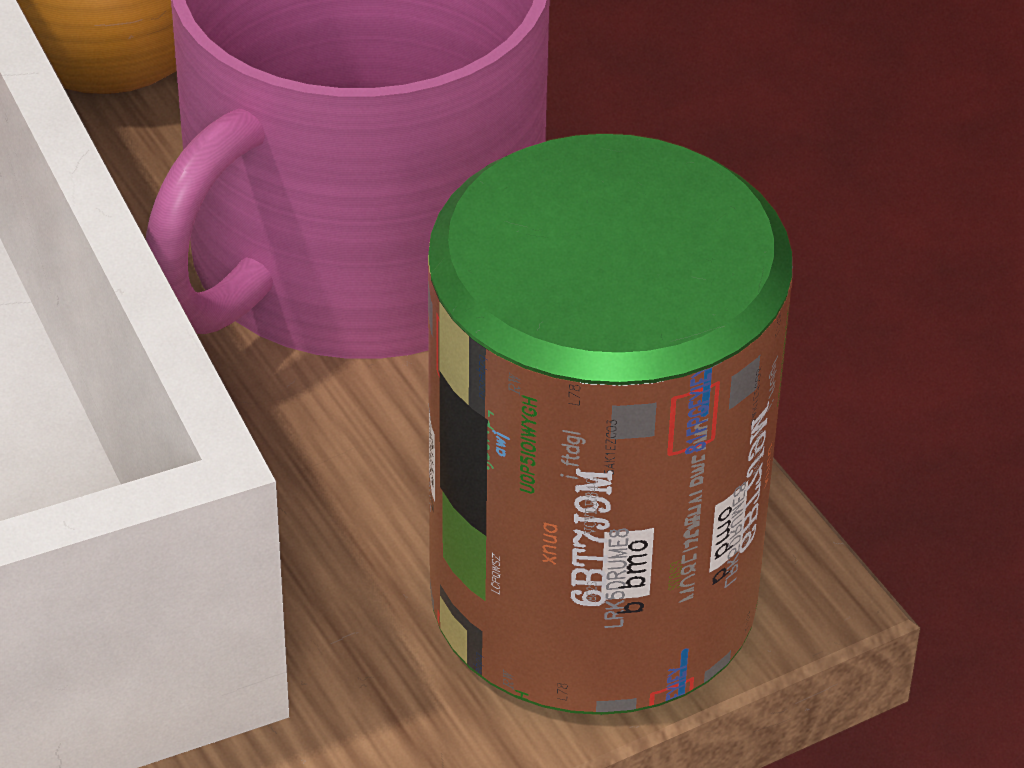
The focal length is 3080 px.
distance from camera to the can at (602, 418) ... 23.9 inches
sensor-to-mug at (334, 159) distance ... 27.9 inches
distance from camera to the point at (221, 311) ... 28.7 inches
the point at (640, 473) depth value ... 24.3 inches
the point at (297, 486) depth ... 28.5 inches
the point at (385, 183) / the mug at (334, 159) distance ... 0.5 inches
camera-to-point at (275, 167) distance ... 28.2 inches
